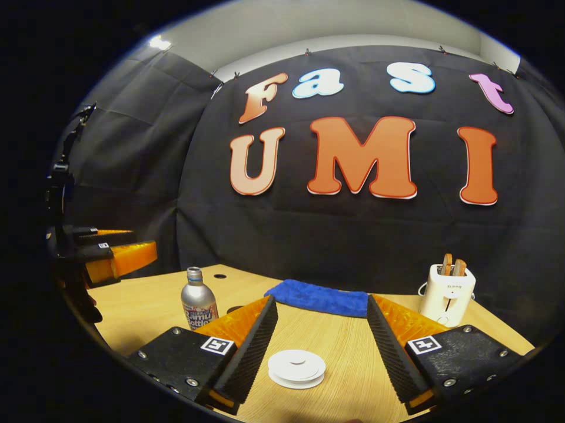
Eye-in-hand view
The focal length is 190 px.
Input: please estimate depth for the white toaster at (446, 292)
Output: 25.9 cm
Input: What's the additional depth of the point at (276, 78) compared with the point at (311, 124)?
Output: 15.4 cm
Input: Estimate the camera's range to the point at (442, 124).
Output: 39.4 cm
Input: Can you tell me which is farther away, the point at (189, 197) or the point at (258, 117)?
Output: the point at (189, 197)
